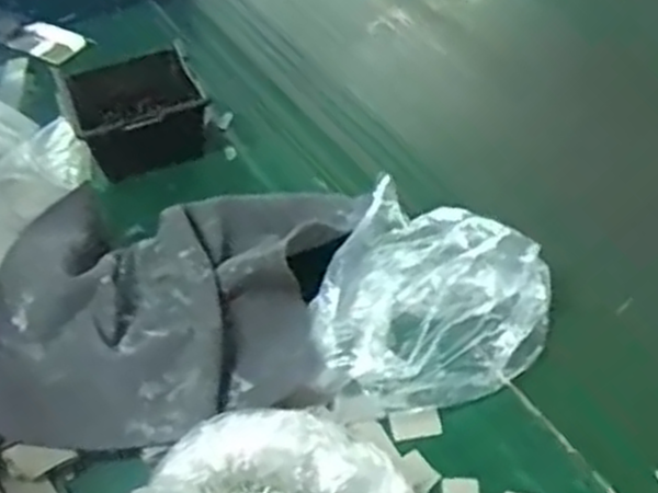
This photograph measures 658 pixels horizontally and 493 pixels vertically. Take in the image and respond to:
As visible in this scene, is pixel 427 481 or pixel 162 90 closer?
pixel 427 481

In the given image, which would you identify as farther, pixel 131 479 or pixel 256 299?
pixel 256 299

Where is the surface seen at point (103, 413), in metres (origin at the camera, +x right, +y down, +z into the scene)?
(-0.148, 0.110, 0.572)

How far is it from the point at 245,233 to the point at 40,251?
0.563ft

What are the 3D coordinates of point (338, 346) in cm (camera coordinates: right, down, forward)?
(0.6, 6.7, 57.8)

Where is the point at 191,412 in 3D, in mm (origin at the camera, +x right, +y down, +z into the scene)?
(-91, 109, 574)

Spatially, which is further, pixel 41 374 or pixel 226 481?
pixel 41 374

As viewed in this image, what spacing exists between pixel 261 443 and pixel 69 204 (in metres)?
0.27

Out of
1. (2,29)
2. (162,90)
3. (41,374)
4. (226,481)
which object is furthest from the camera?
(2,29)

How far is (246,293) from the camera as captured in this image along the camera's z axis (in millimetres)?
634

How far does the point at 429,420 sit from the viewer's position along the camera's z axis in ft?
1.89

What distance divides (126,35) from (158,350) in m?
0.52

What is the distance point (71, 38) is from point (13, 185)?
14.35 inches

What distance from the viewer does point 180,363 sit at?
596 millimetres

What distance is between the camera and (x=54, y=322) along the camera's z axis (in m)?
0.60

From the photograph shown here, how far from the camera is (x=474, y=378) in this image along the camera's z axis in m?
0.59

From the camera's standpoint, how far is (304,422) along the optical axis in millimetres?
530

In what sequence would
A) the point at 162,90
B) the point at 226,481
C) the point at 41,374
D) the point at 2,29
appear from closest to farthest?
the point at 226,481 < the point at 41,374 < the point at 162,90 < the point at 2,29

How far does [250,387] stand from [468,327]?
154mm

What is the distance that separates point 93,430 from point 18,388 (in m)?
0.06

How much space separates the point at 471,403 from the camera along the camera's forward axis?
591mm

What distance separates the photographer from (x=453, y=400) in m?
0.59

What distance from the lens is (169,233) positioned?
65.5cm
